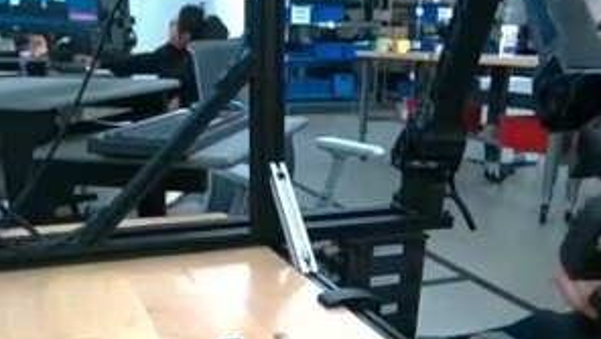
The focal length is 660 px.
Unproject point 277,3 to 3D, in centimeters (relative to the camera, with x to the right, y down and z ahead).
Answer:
(-2.8, -18.8, 77.8)

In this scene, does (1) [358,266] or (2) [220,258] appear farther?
(1) [358,266]

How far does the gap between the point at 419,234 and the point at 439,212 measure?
0.153 ft

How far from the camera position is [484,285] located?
2.95 meters

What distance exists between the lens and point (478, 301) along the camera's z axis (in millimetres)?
2752

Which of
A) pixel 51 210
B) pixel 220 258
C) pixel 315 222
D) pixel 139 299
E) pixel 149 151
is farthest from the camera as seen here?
pixel 51 210

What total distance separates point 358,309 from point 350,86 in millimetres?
4759

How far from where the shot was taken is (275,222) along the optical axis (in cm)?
81.4

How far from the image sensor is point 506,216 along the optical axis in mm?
4129

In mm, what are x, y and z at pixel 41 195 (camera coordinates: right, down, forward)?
(-443, 45, 1102)

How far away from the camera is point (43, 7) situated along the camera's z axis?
1.48 m

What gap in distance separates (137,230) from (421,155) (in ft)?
1.27

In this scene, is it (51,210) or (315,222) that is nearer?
(315,222)

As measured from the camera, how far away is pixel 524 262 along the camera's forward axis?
3.29 meters

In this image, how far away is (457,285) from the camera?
115.61 inches

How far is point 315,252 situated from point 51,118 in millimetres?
554

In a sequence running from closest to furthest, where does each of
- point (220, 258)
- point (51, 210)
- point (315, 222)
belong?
point (220, 258) < point (315, 222) < point (51, 210)

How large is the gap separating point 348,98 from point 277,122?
14.961 ft

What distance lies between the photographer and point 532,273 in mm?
3119

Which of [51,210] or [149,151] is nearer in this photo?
[149,151]

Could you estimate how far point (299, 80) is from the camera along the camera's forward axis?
5.20 metres

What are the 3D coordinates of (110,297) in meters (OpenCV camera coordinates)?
(-0.190, 0.128, 0.639)

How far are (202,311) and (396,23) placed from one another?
4.92 metres
